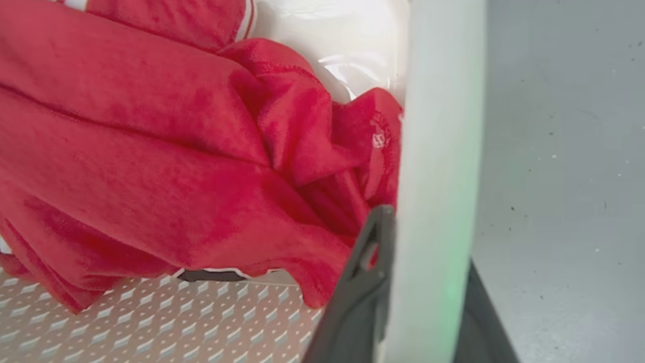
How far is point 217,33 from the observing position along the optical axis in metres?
0.208

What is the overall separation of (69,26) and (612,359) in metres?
0.310

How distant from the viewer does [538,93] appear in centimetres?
20.0

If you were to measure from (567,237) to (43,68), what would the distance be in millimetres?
257

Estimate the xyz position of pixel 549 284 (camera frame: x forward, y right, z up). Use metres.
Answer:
(0.213, 0.126, -0.058)

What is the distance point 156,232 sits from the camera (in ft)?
0.627

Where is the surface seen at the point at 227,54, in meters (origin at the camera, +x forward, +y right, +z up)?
(0.203, -0.043, 0.058)

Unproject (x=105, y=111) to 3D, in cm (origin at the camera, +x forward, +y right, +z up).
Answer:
(19.1, -8.9, 2.9)

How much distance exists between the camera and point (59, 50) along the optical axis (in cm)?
18.8

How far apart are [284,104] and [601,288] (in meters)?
0.194

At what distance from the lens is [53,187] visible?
0.628 feet

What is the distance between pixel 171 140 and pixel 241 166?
3.3 centimetres

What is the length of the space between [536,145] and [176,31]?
0.607ft

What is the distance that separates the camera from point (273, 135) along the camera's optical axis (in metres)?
0.197

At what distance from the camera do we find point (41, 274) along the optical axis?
22.2 centimetres

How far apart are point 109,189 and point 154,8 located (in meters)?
0.083

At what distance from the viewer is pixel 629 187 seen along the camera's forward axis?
190mm

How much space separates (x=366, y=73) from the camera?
0.683 feet
